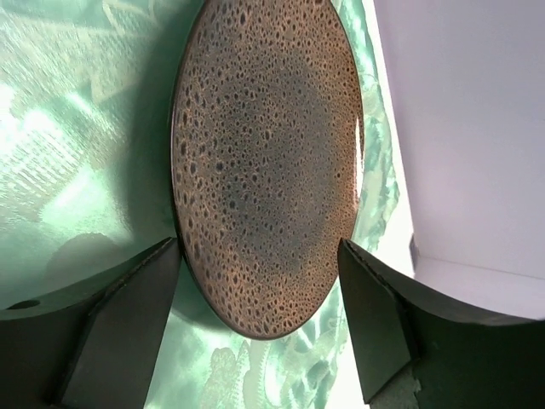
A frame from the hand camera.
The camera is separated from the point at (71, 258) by 0.14 m.
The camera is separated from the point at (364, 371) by 0.11 m.
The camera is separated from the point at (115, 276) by 0.10 m.
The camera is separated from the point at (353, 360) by 0.46 m.
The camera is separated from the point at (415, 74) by 0.43 m.
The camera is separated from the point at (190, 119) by 0.16 m.
